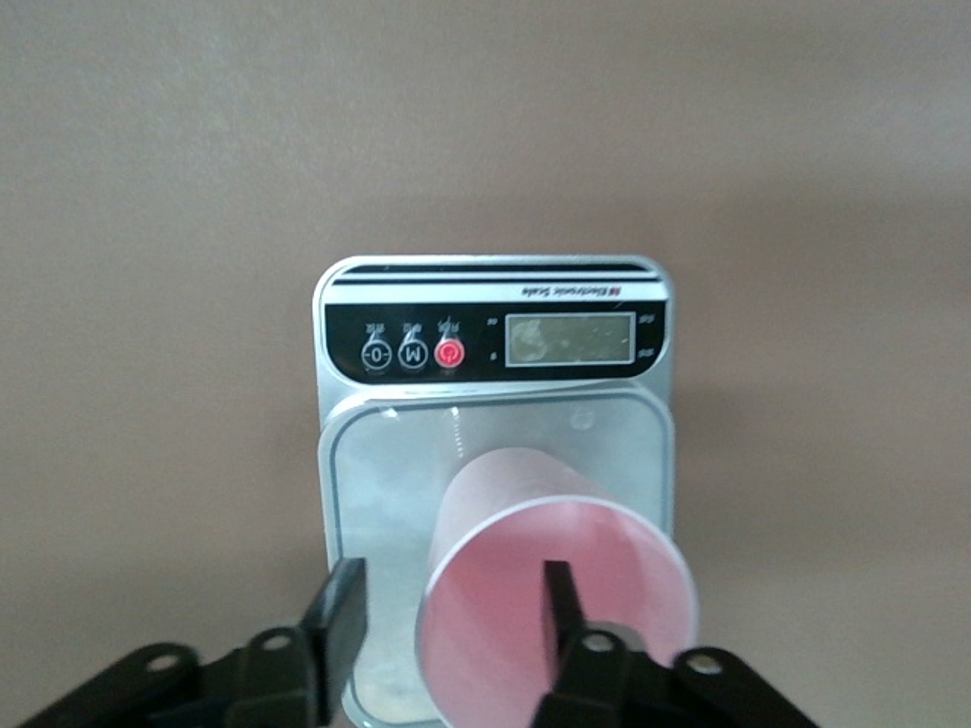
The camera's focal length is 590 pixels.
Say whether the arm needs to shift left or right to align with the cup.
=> right
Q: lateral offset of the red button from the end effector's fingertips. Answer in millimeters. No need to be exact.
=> left by 6
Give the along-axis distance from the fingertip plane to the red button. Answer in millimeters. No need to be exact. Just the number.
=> 77
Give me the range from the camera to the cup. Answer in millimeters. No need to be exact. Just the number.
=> 152
